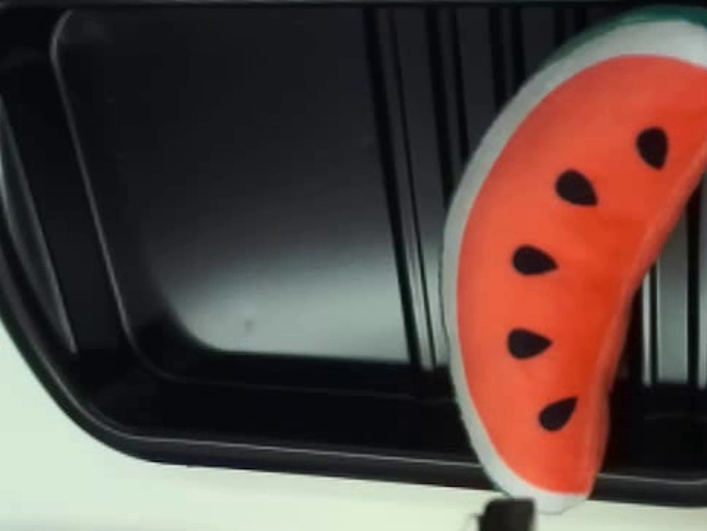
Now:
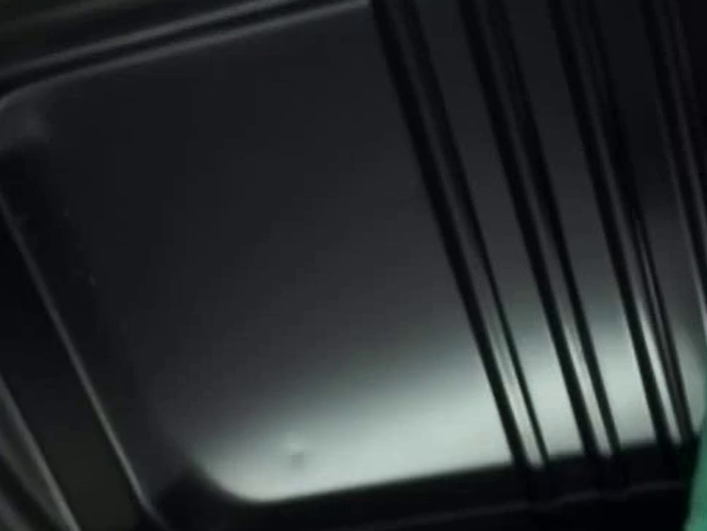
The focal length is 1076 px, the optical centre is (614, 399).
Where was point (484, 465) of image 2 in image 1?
[387, 360]
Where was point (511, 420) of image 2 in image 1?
[413, 330]
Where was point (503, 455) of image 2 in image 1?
[403, 355]
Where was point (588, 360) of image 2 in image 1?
hidden
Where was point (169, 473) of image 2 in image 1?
[150, 312]
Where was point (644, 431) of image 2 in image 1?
hidden
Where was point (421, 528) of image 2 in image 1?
[332, 397]
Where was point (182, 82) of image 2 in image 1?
[213, 27]
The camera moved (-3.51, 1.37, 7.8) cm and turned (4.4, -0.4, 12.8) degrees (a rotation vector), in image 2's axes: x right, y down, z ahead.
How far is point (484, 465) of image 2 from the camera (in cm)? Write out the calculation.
In image 1: (387, 360)
Lens distortion: small
With the camera's turn undone = (387, 360) rotated by (-4.4, 0.4, -12.8) degrees = (401, 492)
Disparity in x = 401 - 484 = -83 px
Pixels from centre = 401 - 614 = -213 px
Depth = (focal length * move right - pixels from centre * move ahead) / disparity = (1076 * (-3.51) - (-213) * 7.8) / (-83) = (-3776.76 - (-1661.4)) / (-83) = -2115.36 / (-83) = 25.5 cm
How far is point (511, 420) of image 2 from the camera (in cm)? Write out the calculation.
In image 1: (413, 330)
Lens distortion: small
With the camera's turn undone = (413, 330) rotated by (-4.4, 0.4, -12.8) degrees = (420, 457)
Disparity in x = 420 - 511 = -91 px
Pixels from centre = 420 - 614 = -194 px
Depth = (focal length * move right - pixels from centre * move ahead) / disparity = (1076 * (-3.51) - (-194) * 7.8) / (-91) = (-3776.76 - (-1513.2)) / (-91) = -2263.56 / (-91) = 24.9 cm
